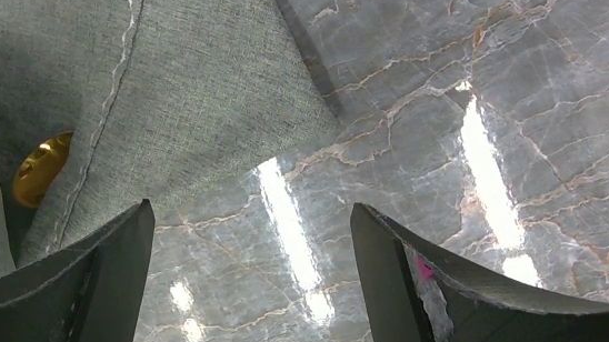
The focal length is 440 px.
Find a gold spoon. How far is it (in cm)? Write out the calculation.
Pixel: (42, 168)
Edges: (18, 203), (62, 133)
Apparent size = sqrt((62 - 18)^2 + (203 - 133)^2) = 83 px
Actual size ≈ 5.6 cm
Depth = focal length * actual size / apparent size = 440 * 5.6 / 83 = 29.7 cm
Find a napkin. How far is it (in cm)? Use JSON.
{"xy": [137, 32], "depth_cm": 26.7}
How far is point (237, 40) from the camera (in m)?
0.24
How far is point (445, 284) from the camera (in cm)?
7.9
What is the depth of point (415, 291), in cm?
9.1
